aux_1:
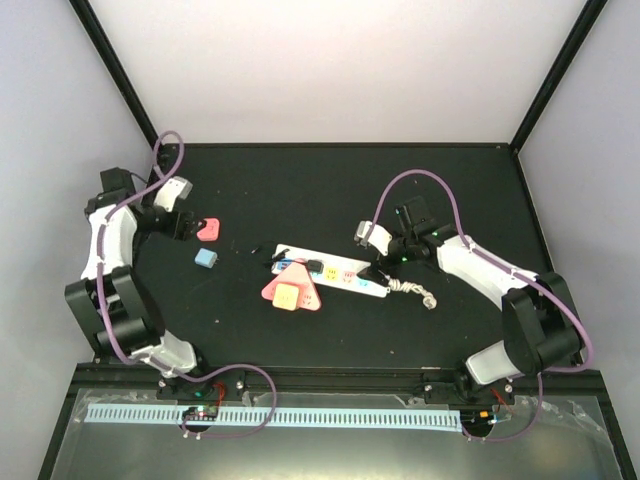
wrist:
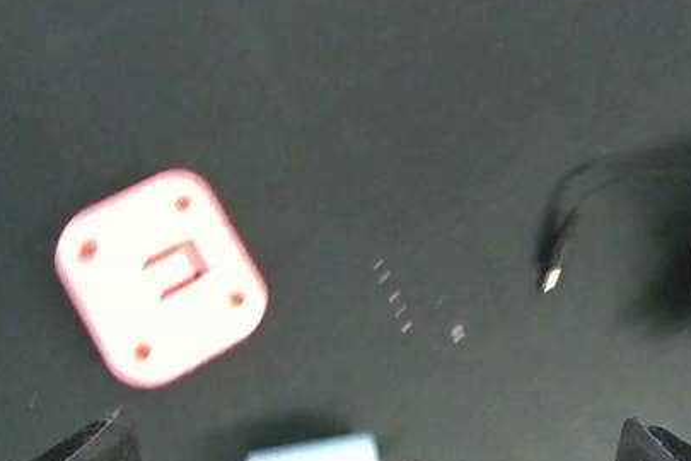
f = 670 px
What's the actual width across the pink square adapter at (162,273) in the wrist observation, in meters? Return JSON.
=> {"answer_m": 0.060}
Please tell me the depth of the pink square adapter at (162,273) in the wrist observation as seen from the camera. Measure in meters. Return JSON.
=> {"answer_m": 0.232}
